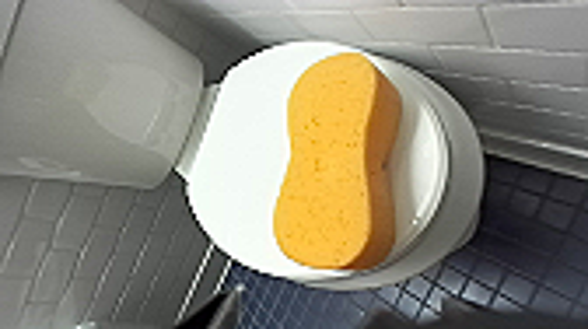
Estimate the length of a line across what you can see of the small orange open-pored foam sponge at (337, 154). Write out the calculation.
Real span ≈ 22.4 cm
Edges: (331, 268), (343, 55)
Span in the image = √((343 - 331)² + (268 - 55)²) = 213 px
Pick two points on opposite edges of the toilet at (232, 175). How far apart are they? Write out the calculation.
Real span ≈ 35.0 cm
Edges: (218, 245), (257, 53)
Span in the image = √((257 - 218)² + (245 - 53)²) = 196 px
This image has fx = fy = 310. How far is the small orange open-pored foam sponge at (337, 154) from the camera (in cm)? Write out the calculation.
Depth = focal length · real span / span in the image = 310 · 22.4 / 213 = 32.6 cm
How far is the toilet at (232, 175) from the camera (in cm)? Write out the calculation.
Depth = focal length · real span / span in the image = 310 · 35.0 / 196 = 55.4 cm
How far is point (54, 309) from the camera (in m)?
0.814
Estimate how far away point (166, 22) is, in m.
0.773
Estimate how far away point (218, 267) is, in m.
1.150
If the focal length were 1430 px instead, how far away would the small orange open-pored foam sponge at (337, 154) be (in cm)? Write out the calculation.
Depth = focal length · real span / span in the image = 1430 · 22.4 / 213 = 150.4 cm
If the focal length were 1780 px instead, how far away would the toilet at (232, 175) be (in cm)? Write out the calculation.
Depth = focal length · real span / span in the image = 1780 · 35.0 / 196 = 317.9 cm
